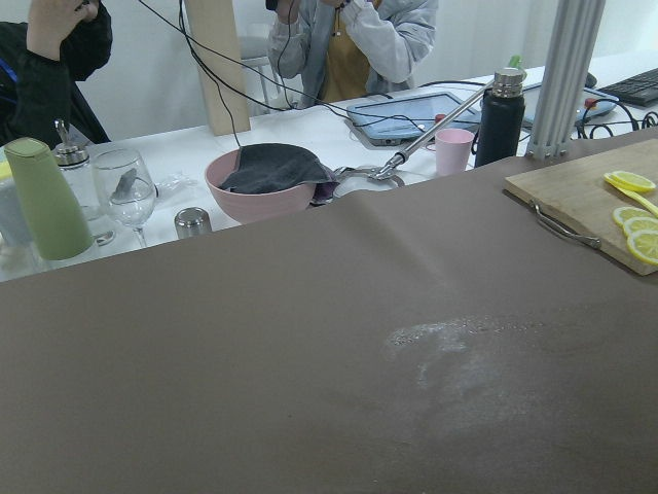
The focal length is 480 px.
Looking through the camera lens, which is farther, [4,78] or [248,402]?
[4,78]

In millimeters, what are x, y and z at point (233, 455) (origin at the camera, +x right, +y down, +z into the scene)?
(-76, 163, 380)

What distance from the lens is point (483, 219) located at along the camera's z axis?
64.9cm

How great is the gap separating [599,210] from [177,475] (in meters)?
0.584

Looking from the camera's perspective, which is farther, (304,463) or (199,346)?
(199,346)

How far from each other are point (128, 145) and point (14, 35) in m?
0.365

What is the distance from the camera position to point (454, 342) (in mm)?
471

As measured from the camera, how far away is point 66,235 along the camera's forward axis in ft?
2.045

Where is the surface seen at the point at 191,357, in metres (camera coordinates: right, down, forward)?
(-0.134, 0.105, 0.465)

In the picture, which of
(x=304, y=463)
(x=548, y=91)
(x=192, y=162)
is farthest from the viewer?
(x=192, y=162)

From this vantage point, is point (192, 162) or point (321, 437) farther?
point (192, 162)

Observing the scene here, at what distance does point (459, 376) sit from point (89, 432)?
1.063 ft

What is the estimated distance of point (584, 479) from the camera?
35.5 cm

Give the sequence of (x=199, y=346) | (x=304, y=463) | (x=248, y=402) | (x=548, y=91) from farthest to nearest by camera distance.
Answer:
(x=548, y=91) > (x=199, y=346) > (x=248, y=402) > (x=304, y=463)

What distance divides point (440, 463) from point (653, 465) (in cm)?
16.1

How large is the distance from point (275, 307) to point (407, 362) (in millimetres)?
156

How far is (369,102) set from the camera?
125.4 cm

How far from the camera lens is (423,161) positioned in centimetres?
101.1

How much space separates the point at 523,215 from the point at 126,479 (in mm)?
556

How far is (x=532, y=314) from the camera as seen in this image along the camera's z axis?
0.500m

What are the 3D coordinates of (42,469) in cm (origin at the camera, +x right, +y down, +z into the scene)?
(-22.7, 17.4, 37.5)

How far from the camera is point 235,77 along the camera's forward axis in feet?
3.712

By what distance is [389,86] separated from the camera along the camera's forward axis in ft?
4.862
